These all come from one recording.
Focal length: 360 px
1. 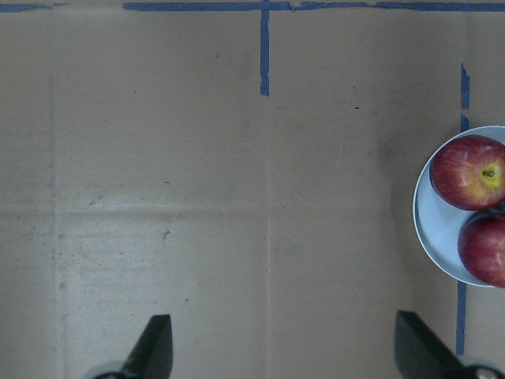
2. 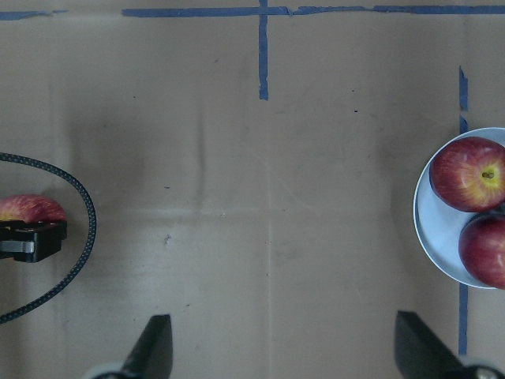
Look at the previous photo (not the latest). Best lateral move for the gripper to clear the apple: left.
